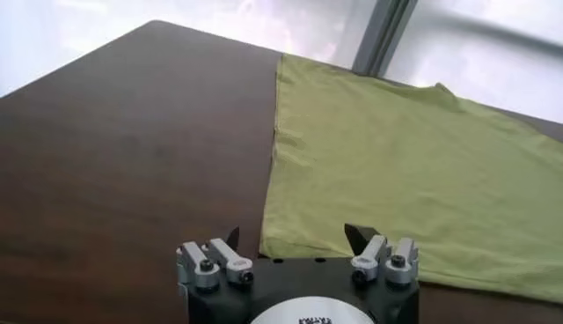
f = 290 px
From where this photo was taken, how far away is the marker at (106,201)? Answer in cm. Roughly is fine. Not in frame
Can the camera see the shirt right now? Yep
